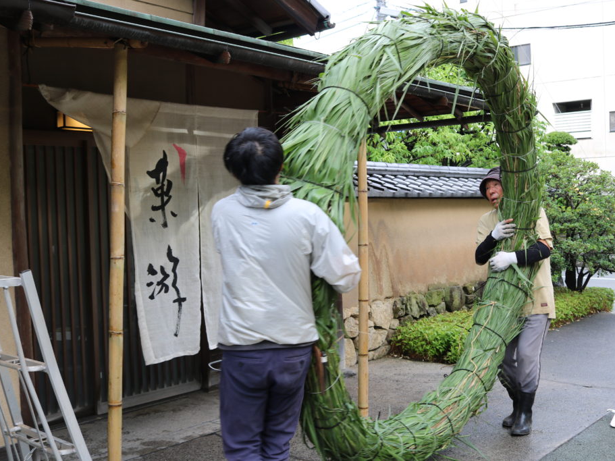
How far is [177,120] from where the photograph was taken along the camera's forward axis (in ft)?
18.3

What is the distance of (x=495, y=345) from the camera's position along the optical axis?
4837mm

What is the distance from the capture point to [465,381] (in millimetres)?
4671

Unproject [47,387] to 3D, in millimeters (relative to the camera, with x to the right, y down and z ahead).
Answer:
(-2294, 1383, 5435)

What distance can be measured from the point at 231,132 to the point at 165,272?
152 cm

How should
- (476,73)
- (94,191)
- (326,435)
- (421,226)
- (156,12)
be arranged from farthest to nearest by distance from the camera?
(421,226), (156,12), (94,191), (476,73), (326,435)

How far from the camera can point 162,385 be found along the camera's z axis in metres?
6.35

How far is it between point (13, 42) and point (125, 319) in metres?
2.73

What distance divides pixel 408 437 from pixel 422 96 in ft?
13.2

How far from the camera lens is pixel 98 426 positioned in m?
5.63

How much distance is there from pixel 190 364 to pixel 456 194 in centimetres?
589

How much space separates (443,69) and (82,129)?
1241cm

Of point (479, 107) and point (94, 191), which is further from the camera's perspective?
point (479, 107)

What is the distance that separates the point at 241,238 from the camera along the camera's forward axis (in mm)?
2998

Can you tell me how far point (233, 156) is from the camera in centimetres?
302

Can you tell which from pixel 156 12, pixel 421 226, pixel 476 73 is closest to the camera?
pixel 476 73

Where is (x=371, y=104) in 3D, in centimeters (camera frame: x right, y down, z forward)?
(40, -78, 379)

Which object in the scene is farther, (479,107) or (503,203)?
(479,107)

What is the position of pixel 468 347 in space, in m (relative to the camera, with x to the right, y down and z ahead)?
(1.30, 0.95, 4.91)

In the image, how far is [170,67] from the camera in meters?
6.14

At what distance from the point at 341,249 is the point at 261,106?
4224 millimetres

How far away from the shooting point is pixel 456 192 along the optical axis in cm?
1061

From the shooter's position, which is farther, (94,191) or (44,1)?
(94,191)
